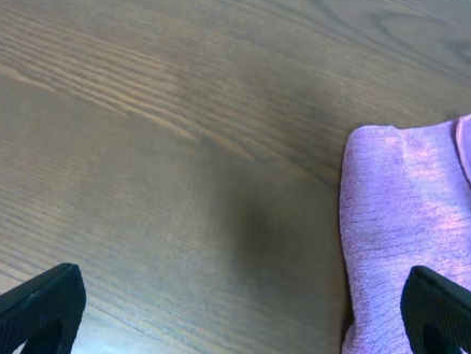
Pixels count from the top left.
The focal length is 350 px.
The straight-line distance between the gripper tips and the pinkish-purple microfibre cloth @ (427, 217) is 320 mm.
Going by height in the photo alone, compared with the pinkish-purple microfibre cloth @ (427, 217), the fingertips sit lower.
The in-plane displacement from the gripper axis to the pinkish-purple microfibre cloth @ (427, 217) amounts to 190 mm right and 135 mm down.
